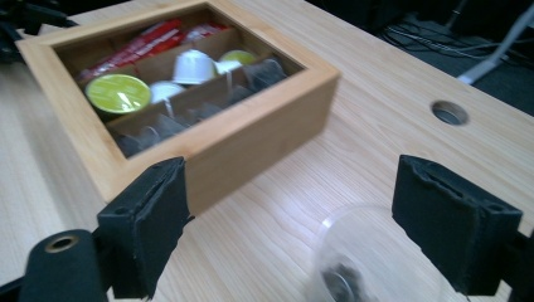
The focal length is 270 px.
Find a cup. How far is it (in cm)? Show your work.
Location: (193, 66)
Edges: (175, 66), (213, 66)
Size in the image = 213 - 175 = 38 px
Actual size: about 4.0 cm
Depth = focal length * actual size / size in the image = 270 * 4.0 / 38 = 28.4 cm
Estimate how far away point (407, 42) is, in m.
1.72
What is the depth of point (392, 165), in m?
0.31
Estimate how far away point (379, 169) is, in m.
0.30
